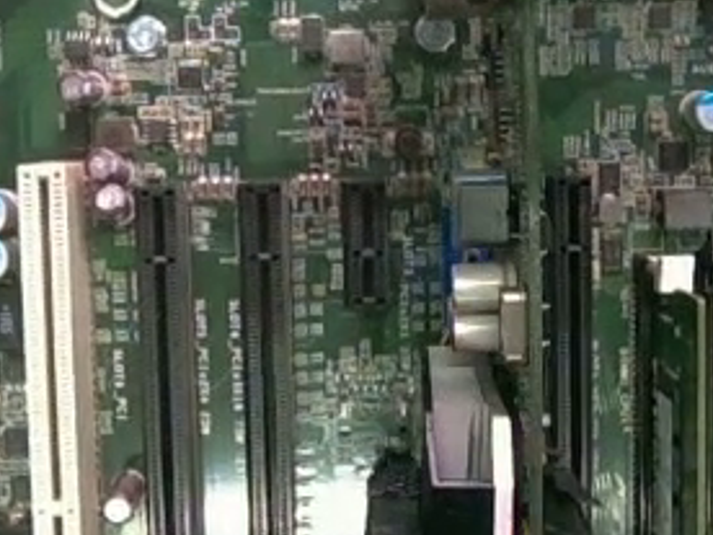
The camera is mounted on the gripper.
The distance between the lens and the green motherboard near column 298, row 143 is 20.8 centimetres.
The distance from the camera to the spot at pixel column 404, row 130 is 20.7 centimetres.
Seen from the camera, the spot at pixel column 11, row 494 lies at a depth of 21.7 centimetres.
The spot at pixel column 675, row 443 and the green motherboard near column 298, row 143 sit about 10.1 centimetres from each other.
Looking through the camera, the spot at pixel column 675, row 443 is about 21.3 centimetres away.
